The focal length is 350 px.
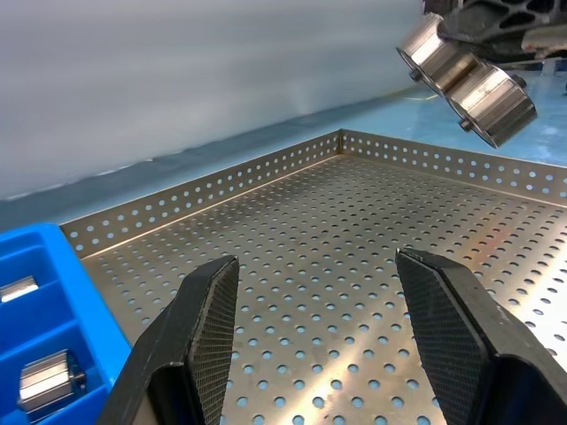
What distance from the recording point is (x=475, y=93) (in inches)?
7.66

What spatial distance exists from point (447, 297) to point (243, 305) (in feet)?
0.685

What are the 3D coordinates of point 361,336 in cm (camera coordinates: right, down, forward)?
(5.2, 8.0, 23.1)

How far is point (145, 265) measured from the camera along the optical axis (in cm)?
32.1

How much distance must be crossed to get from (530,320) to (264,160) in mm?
336

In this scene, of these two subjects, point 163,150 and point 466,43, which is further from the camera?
point 163,150

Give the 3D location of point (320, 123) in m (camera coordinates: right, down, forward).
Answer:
(0.078, -0.195, 0.737)

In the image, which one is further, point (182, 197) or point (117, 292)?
point (182, 197)

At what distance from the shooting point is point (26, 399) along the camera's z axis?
17.0 cm

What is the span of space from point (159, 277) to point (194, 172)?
264 mm

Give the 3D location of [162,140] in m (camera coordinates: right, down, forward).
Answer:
(-0.212, -0.133, 0.615)

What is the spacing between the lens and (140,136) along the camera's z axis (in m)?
0.588

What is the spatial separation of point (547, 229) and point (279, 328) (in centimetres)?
27.2

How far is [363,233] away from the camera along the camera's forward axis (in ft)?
1.120

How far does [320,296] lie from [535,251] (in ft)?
0.634

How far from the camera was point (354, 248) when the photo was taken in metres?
0.321

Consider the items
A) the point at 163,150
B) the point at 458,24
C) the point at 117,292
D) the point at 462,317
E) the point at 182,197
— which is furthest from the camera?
the point at 163,150

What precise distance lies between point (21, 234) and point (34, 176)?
0.292m

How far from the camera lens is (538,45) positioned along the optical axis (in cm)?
16.3

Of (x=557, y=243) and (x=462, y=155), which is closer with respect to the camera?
(x=557, y=243)

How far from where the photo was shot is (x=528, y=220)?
1.124 ft

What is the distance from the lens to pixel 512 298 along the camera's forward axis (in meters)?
0.251

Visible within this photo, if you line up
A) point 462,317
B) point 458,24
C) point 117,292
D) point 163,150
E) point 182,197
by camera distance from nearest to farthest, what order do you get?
point 462,317
point 458,24
point 117,292
point 182,197
point 163,150
